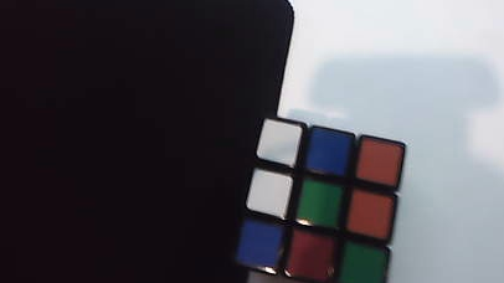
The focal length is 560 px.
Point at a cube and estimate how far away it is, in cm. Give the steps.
Location: (320, 204)
Endpoints: (316, 225), (324, 181)
Apparent size = sqrt((324 - 316)**2 + (225 - 181)**2) = 45 px
Real size ~ 1.6 cm
Depth = focal length * real size / apparent size = 560 * 1.6 / 45 = 19.9 cm
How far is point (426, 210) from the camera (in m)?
0.26
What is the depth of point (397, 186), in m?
0.21
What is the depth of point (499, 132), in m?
0.27
